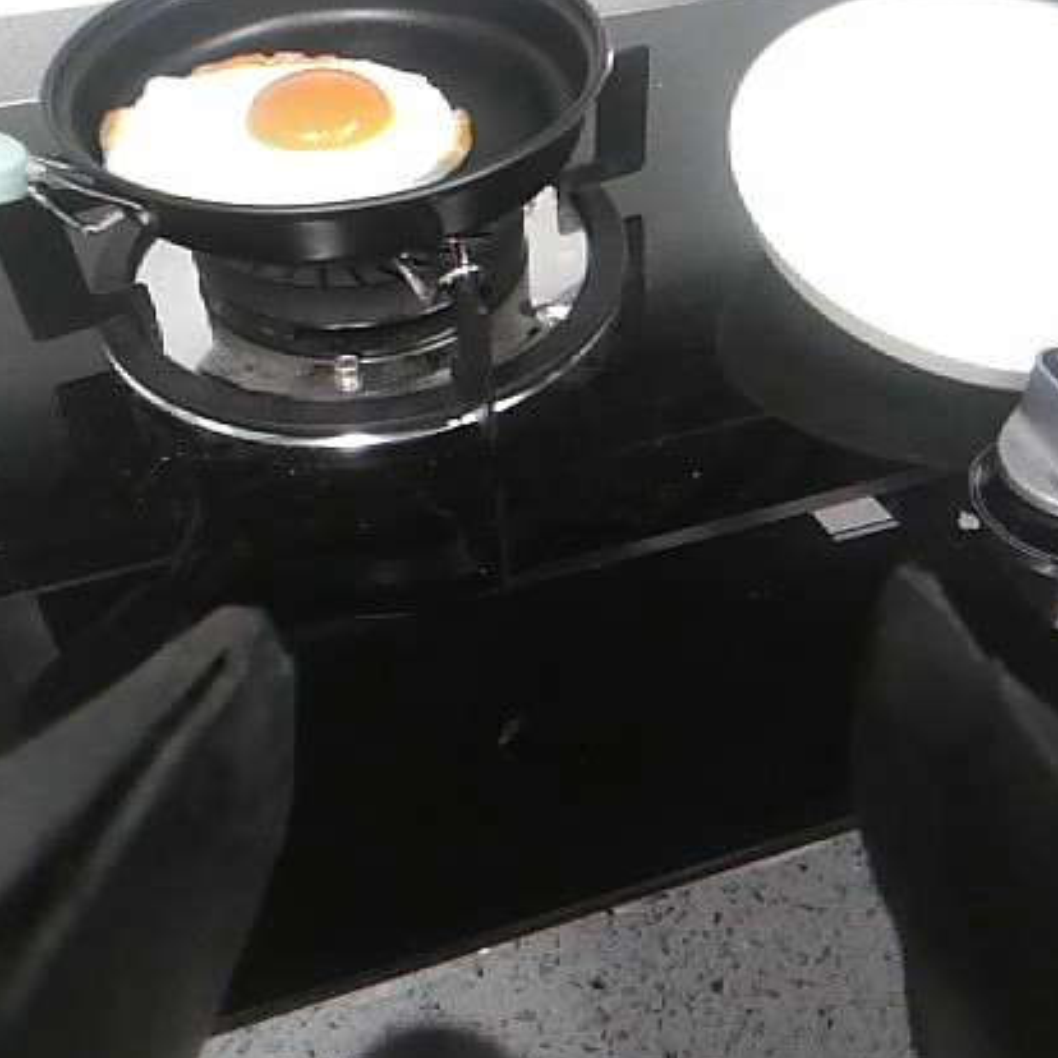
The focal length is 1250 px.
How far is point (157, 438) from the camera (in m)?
0.38
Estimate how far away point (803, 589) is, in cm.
33.2
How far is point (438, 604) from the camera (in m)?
0.33
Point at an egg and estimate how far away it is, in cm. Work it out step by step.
Location: (269, 126)
Endpoints: (103, 127), (471, 127)
Size in pixels = 471 - 103 = 368 px
True size ≈ 10.8 cm
Depth = focal length · true size / size in pixels = 1250 · 10.8 / 368 = 36.7 cm
